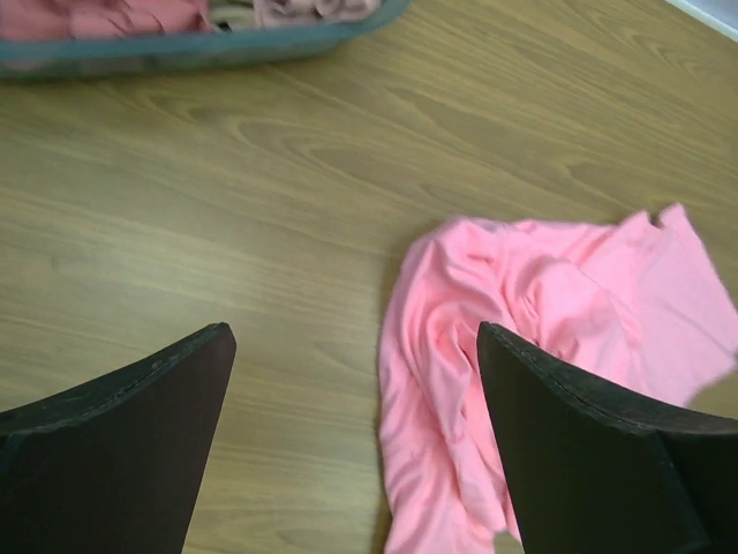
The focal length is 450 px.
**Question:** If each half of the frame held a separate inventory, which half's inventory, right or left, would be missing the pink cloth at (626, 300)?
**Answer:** Left

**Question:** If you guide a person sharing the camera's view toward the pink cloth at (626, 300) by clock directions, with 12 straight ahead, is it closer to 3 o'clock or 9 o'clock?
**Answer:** 3 o'clock

